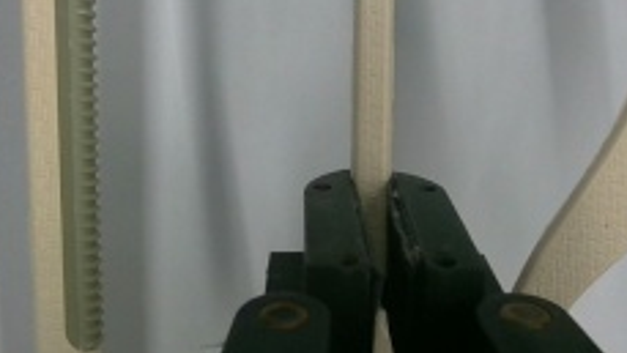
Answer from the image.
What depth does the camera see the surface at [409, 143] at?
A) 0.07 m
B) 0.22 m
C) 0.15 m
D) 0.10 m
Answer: C
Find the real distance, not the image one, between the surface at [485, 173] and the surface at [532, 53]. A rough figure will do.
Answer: 0.04 m
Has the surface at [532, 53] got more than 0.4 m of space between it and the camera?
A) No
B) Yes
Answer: A
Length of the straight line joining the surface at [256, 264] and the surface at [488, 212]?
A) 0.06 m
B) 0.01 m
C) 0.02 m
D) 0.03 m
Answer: A
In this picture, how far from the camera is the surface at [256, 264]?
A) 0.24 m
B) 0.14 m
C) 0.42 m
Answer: B
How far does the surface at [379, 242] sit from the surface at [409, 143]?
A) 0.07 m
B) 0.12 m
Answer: A
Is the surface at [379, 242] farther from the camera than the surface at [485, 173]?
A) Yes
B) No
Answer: B
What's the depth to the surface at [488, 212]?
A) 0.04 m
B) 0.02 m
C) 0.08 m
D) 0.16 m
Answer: D
